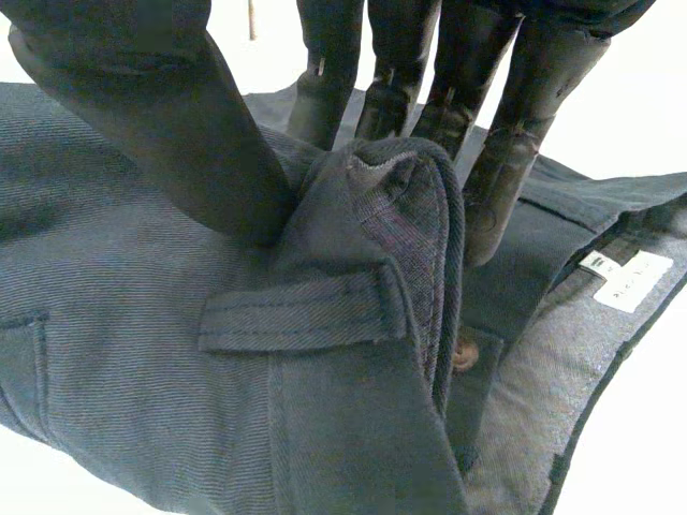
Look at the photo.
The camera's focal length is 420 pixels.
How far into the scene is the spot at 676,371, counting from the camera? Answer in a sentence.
It's about 27.2 cm away.
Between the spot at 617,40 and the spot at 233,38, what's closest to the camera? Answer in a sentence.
The spot at 617,40 sits closer.
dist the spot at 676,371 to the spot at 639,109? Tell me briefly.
About 41.8 cm, straight-line.
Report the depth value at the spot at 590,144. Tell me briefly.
50.3 cm, roughly.
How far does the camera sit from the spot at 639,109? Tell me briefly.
54.6 cm from the camera.
